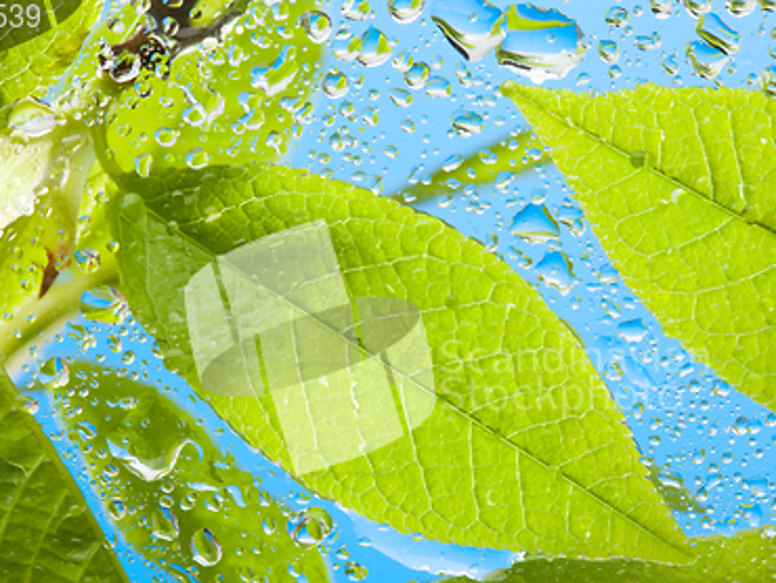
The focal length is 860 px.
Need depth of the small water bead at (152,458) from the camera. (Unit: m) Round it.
0.09 metres

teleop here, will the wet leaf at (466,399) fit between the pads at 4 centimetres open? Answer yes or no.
yes

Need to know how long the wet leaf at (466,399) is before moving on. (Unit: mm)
56 millimetres

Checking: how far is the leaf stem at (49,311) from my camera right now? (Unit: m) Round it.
0.09 metres

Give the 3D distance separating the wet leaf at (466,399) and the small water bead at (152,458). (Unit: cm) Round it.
4 centimetres

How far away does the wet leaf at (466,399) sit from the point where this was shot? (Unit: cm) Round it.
7 centimetres

